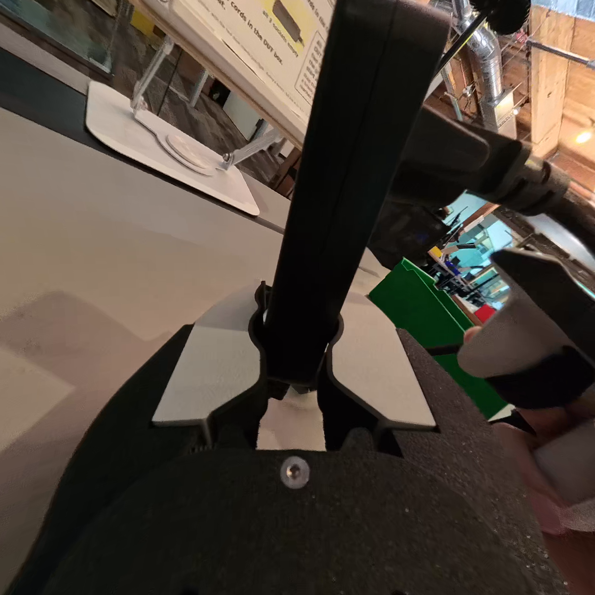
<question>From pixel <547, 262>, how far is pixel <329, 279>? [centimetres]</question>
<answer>about 9.2 cm</answer>
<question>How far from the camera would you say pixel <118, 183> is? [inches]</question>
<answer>about 9.3 in</answer>
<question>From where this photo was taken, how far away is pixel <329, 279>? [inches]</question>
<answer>about 3.0 in</answer>
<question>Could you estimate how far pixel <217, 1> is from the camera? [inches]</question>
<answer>about 8.4 in</answer>
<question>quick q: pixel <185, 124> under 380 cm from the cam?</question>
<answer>yep</answer>
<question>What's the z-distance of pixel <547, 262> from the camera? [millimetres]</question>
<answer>about 99 mm</answer>
